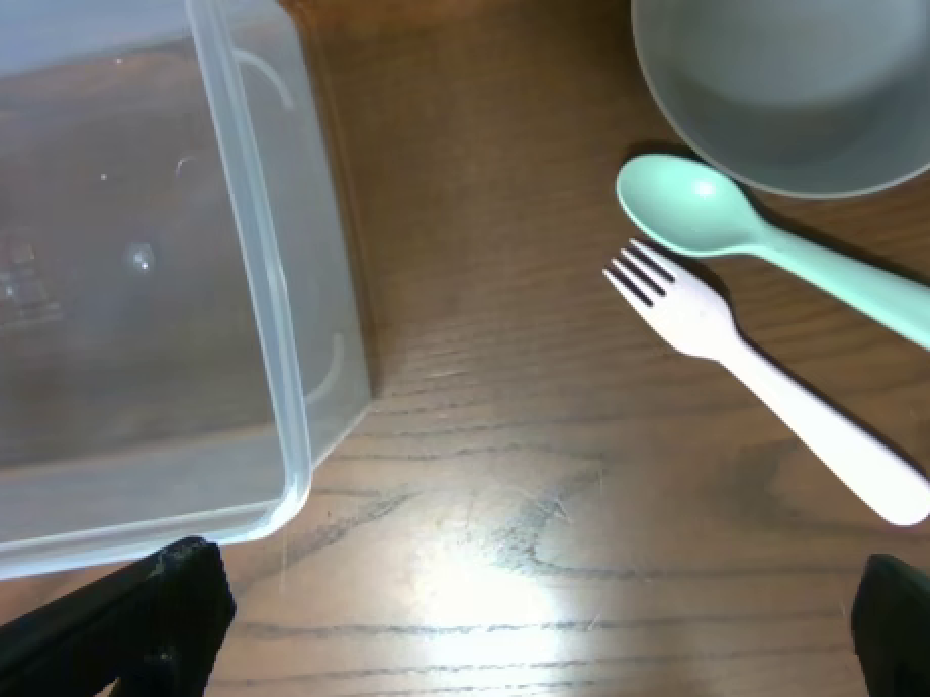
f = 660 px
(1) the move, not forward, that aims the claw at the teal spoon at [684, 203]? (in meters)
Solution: right 0.055 m / up 0.024 m
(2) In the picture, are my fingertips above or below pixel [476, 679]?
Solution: above
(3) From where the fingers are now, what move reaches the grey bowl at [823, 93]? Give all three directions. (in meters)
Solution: right 0.107 m / up 0.061 m / forward 0.190 m
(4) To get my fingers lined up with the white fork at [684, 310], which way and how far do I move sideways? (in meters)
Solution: right 0.057 m
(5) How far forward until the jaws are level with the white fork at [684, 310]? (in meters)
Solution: approx. 0.165 m
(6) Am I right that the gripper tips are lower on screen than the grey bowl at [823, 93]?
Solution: yes
